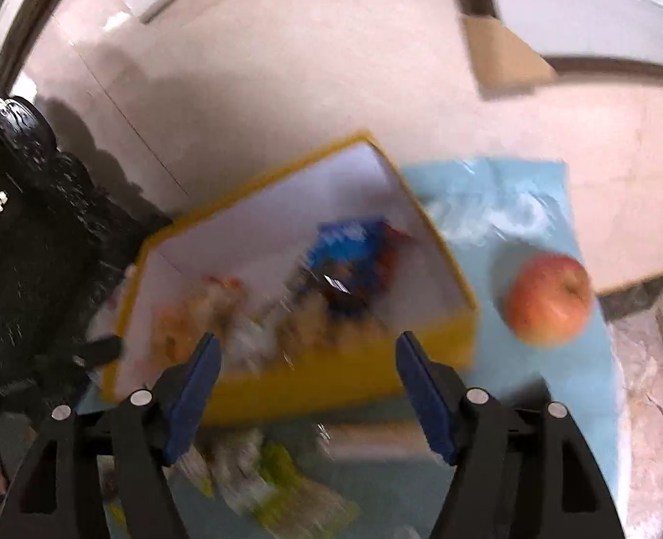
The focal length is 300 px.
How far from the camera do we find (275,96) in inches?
12.63

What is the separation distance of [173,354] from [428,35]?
0.451m

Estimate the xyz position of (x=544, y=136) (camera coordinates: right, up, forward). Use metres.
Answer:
(0.300, 0.179, 0.308)

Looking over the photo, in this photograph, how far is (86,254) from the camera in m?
0.432

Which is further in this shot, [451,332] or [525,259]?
[525,259]

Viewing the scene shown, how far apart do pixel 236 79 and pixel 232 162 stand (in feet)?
0.432

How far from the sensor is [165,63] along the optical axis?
27.4cm

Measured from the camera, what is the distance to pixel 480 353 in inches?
9.20

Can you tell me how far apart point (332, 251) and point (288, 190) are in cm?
9.6

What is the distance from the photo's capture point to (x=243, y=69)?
29.1cm

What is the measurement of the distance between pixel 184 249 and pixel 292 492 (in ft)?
1.047

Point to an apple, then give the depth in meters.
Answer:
[551, 300], 0.170 meters

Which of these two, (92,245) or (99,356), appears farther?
(92,245)

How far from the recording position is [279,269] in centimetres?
38.3

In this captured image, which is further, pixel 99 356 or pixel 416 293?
pixel 416 293

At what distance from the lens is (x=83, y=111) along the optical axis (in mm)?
312

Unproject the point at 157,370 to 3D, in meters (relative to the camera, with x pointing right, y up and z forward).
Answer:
(-0.185, -0.111, 0.273)

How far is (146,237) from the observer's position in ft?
1.408

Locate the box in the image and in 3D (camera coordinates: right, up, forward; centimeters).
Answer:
(314, 384), at (-1.0, -7.5, 18.5)
